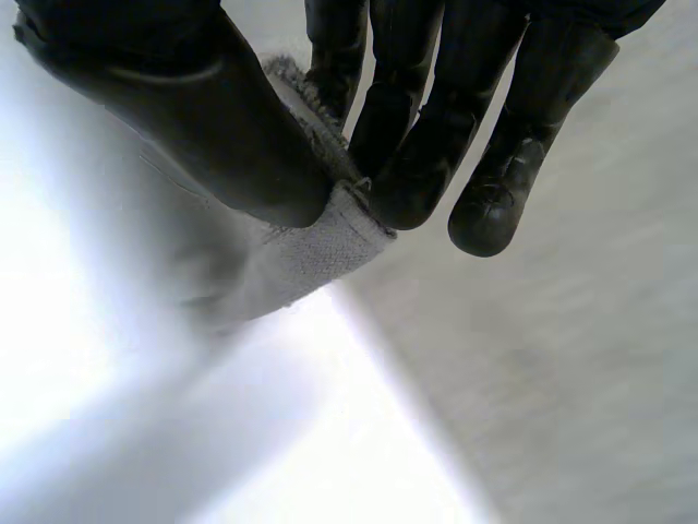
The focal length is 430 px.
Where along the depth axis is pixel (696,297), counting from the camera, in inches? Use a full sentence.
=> The distance between the lens and pixel (696,297) is 17.3 inches.
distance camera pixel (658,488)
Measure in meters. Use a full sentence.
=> Relative to the camera, pixel (658,488) sits at a depth of 0.465 meters.
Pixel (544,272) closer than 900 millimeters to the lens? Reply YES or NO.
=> YES
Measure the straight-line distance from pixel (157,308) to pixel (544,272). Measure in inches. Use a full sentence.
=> Taking depth into account, pixel (157,308) and pixel (544,272) are 16.7 inches apart.
